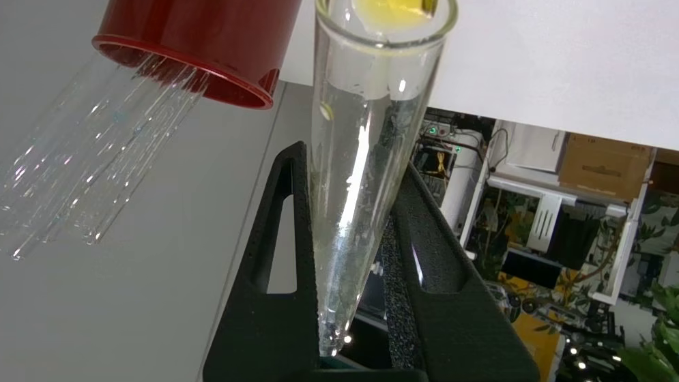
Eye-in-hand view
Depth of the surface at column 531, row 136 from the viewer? 2.39 meters
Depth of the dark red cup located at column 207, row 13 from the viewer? 0.16 meters
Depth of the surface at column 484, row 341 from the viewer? 0.07 meters
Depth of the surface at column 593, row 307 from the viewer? 2.98 meters
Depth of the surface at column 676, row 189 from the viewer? 2.79 meters
